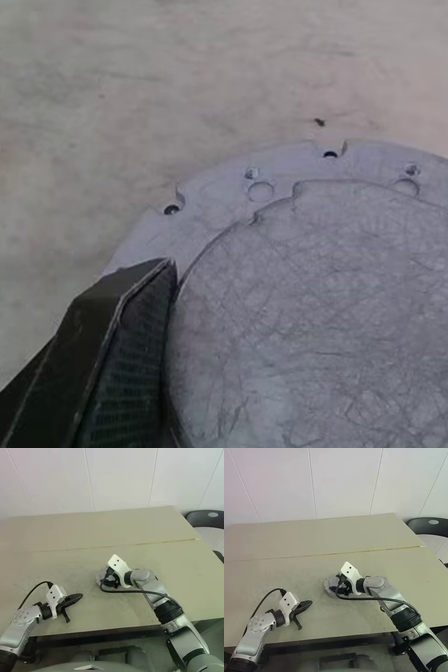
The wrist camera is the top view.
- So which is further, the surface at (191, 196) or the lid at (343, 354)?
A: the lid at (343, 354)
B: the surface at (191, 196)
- B
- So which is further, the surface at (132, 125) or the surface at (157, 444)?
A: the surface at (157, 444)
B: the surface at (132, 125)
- B
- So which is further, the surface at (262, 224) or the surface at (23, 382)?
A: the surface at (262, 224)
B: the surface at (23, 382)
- A
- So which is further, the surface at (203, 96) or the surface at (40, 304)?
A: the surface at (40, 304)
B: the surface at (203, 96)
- B
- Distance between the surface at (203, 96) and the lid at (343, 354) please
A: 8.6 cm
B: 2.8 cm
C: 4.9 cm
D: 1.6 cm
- A
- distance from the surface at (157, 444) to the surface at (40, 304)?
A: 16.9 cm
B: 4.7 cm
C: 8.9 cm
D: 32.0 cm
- B
